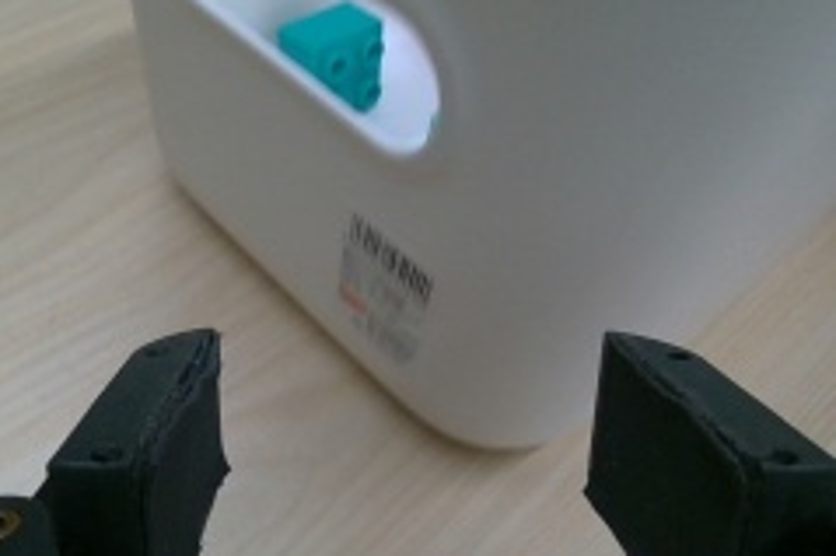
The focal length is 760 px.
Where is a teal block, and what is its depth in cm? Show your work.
Pixel: (337, 50)
Endpoints: (306, 16), (380, 75)
Apparent size = √((380 − 306)² + (75 − 16)²) = 95 px
Real size ≈ 3.2 cm
Depth = focal length × real size ÷ apparent size = 760 × 3.2 ÷ 95 = 25.6 cm
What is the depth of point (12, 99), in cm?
27.4
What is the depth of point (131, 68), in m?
0.289
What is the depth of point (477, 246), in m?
0.142
